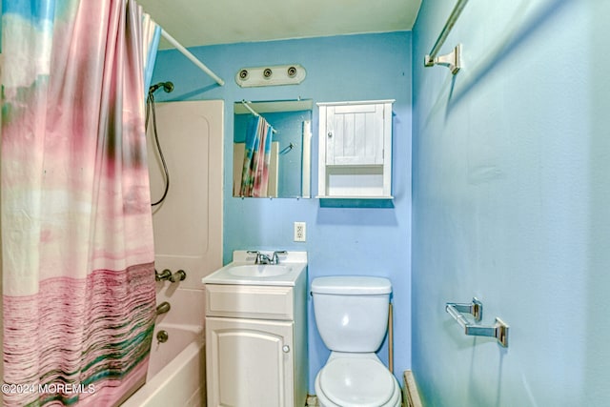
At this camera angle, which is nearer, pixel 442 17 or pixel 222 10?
pixel 442 17

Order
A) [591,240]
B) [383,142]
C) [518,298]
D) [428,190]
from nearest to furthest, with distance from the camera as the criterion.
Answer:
[591,240]
[518,298]
[428,190]
[383,142]

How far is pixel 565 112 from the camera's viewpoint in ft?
1.50

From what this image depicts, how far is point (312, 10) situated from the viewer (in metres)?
1.53

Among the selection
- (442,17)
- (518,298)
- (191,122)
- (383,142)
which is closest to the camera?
(518,298)

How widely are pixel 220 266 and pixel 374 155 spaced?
125cm

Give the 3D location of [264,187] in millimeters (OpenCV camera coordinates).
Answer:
(-278, -111, 1870)

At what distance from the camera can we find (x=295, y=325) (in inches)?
56.2

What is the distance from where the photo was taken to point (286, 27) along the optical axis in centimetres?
169

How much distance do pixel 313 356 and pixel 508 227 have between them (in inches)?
61.5

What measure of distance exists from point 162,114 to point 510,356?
223 centimetres

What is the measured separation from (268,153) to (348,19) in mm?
939

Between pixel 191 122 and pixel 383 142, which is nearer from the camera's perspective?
pixel 383 142

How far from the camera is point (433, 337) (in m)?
1.21

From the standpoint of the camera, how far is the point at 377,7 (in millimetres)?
1515

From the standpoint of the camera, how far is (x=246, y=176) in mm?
1896

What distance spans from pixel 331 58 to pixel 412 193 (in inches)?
40.2

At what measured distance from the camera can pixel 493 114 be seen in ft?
2.28

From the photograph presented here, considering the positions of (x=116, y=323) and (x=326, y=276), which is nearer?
(x=116, y=323)

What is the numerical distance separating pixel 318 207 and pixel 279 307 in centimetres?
70

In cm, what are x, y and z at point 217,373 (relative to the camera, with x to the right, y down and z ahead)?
(-45, 87, 140)

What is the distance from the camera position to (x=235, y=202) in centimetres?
190

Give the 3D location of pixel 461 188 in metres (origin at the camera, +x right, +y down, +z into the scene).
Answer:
(0.52, -0.05, 0.90)
